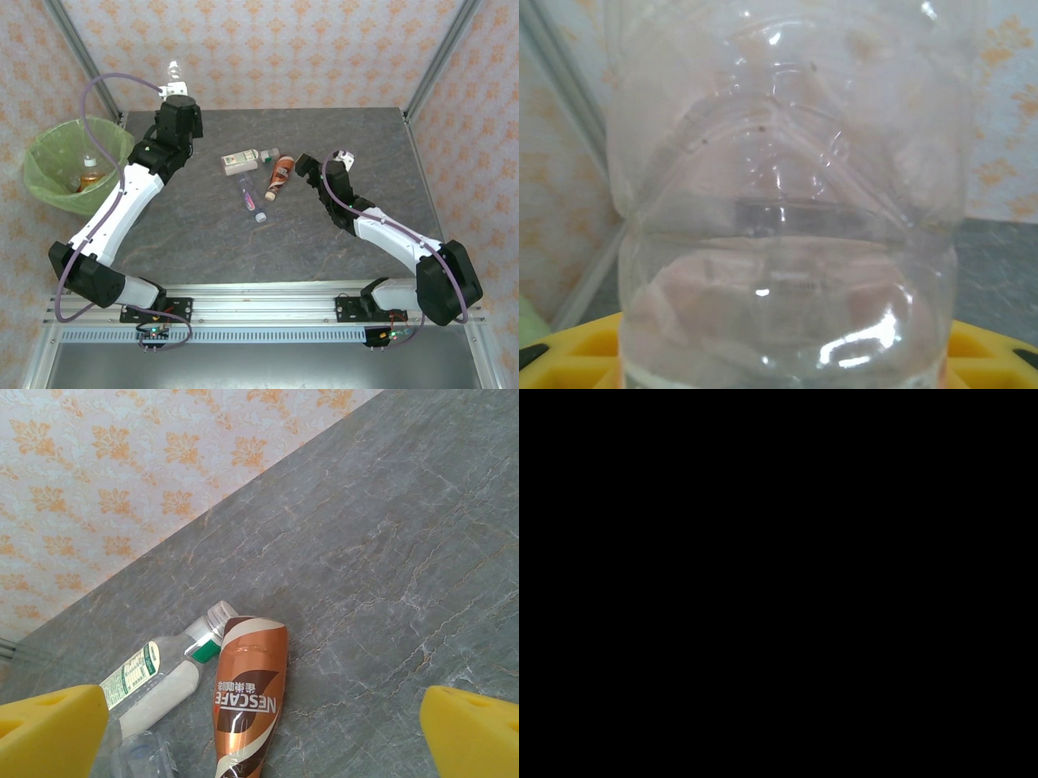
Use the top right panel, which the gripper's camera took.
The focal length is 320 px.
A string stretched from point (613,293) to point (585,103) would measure 30.1 centimeters.
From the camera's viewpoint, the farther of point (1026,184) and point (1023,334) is point (1026,184).
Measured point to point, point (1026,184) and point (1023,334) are 21.6 centimeters apart.
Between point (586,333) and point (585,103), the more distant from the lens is point (585,103).
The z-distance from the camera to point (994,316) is 42.4 centimeters.
